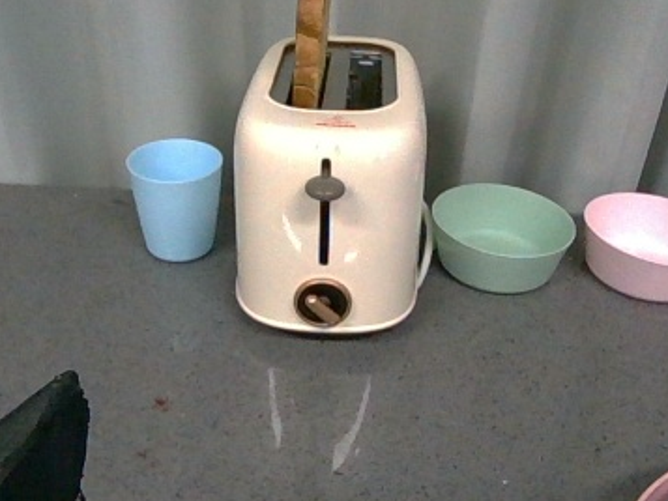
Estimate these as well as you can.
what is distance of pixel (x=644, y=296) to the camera 620 millimetres
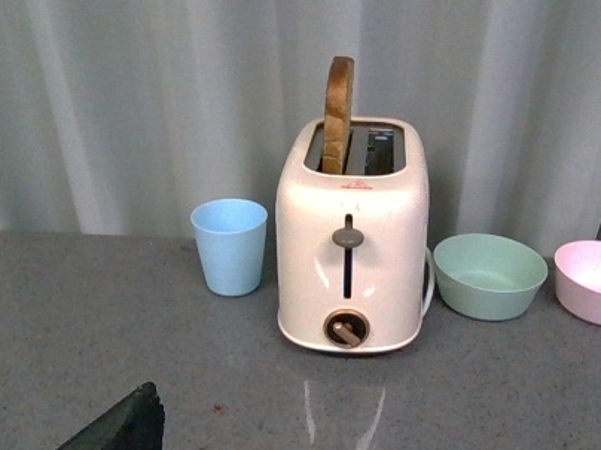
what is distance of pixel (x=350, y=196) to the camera 466 millimetres
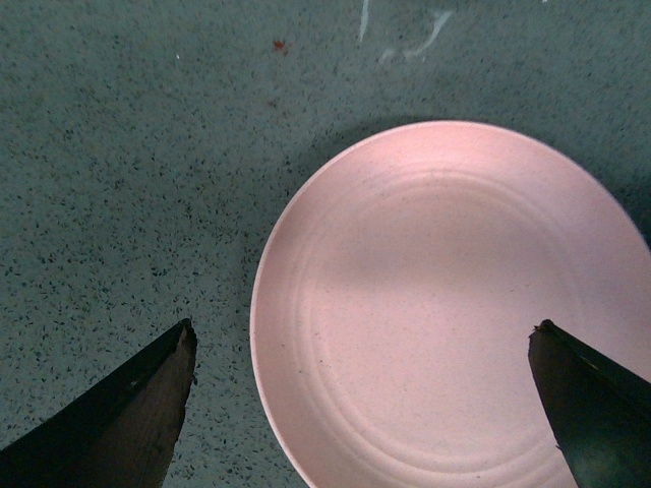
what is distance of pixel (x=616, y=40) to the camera 286 millimetres
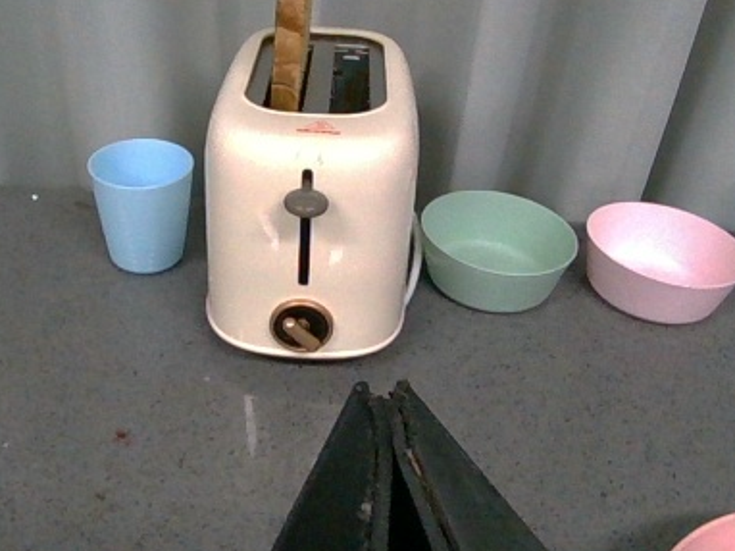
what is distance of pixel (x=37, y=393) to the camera 478 millimetres
